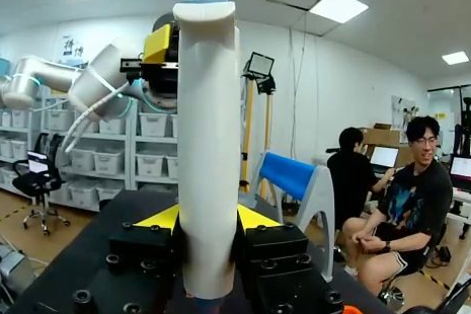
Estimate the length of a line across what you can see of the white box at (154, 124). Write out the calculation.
Actual size ≈ 26.2 cm
Edge pixels: (140, 124), (166, 125)
Apparent size = √((166 − 140)² + (125 − 124)²) = 26 px
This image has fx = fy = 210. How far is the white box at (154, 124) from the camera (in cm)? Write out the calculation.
Distance from the camera = focal length × actual size / apparent size = 210 × 26.2 / 26 = 211.6 cm
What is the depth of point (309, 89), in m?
2.852
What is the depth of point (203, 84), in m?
0.076
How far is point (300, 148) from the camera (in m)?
2.832
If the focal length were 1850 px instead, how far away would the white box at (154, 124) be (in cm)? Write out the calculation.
Distance from the camera = focal length × actual size / apparent size = 1850 × 26.2 / 26 = 1864.2 cm
